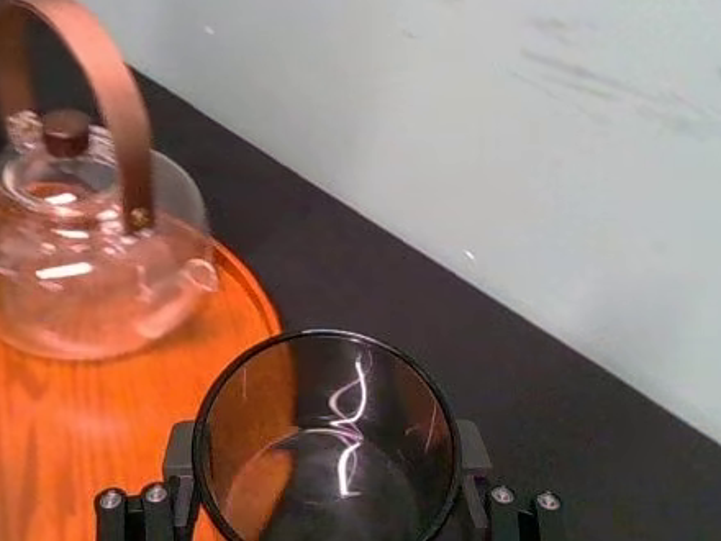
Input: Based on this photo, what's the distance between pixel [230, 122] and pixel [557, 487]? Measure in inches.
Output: Just about 15.7 in.
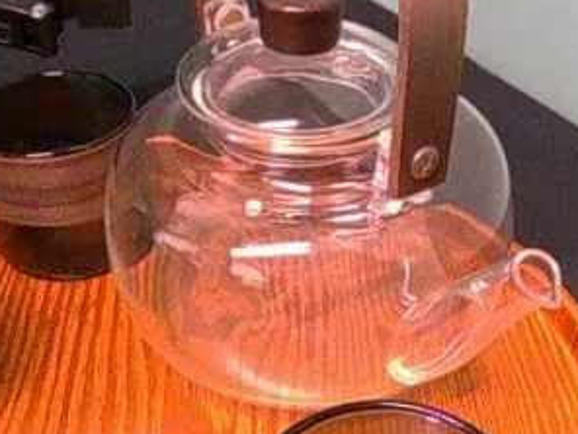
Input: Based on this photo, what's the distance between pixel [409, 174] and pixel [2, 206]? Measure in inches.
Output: Just about 6.6 in.
